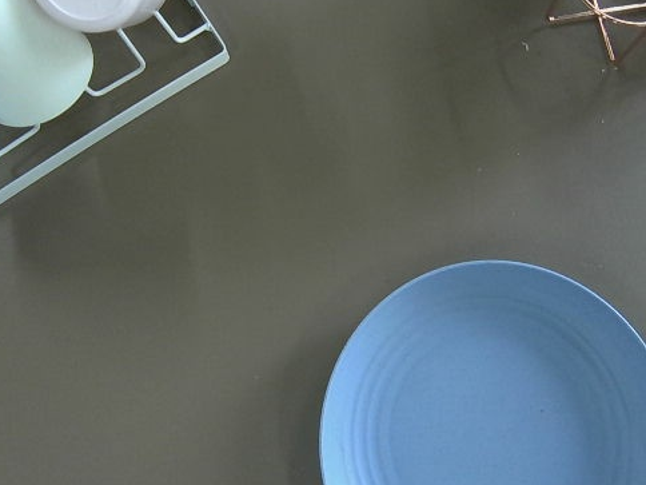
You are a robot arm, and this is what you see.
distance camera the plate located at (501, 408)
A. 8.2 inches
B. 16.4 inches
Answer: B. 16.4 inches
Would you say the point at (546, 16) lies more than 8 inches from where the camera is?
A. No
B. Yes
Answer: B. Yes
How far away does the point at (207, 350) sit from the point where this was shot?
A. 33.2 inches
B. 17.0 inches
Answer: B. 17.0 inches
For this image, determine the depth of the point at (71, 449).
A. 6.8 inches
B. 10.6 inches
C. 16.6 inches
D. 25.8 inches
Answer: C. 16.6 inches
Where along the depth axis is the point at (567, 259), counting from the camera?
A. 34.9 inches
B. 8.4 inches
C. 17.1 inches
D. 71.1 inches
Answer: C. 17.1 inches
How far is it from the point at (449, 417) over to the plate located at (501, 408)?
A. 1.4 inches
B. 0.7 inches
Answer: A. 1.4 inches
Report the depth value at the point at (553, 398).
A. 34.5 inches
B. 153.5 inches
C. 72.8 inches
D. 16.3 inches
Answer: D. 16.3 inches
